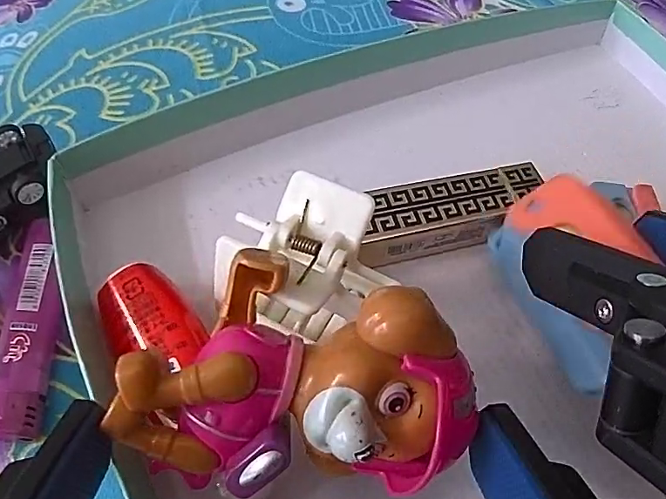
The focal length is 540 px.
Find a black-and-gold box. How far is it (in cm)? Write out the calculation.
Pixel: (451, 208)
Opposite edges: (443, 177), (457, 249)
Apparent size = sqrt((457 - 443)**2 + (249 - 177)**2) = 73 px
True size ~ 2.5 cm
Depth = focal length * true size / apparent size = 540 * 2.5 / 73 = 18.5 cm
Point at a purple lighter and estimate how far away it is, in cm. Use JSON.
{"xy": [23, 335], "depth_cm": 15.5}
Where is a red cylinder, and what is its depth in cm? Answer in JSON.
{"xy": [146, 318], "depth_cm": 14.5}
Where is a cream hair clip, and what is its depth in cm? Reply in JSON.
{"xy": [302, 247], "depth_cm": 13.0}
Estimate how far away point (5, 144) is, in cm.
18.2
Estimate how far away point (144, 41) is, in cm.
23.8
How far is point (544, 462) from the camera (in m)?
0.09
